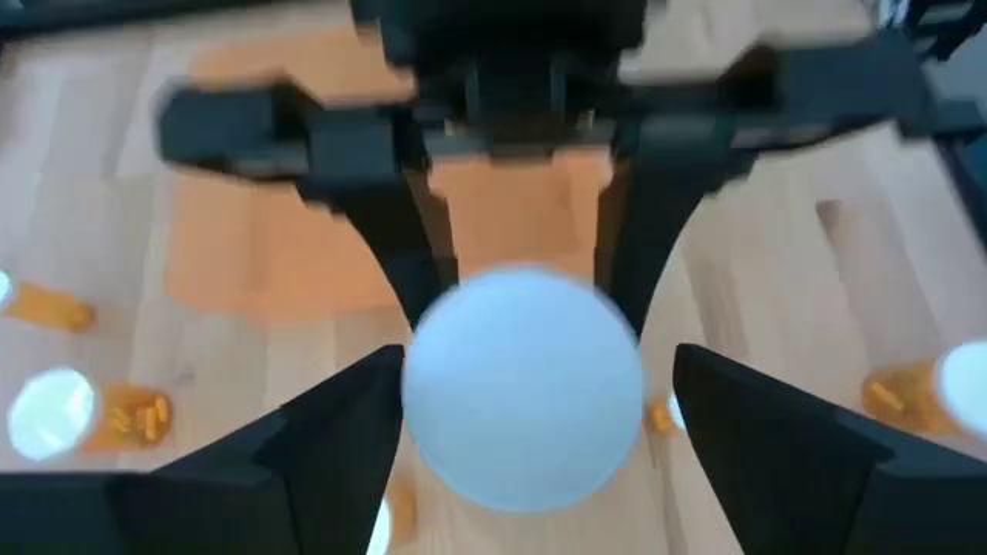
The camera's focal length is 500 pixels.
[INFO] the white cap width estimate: 0.044 m.
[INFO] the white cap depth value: 0.091 m.
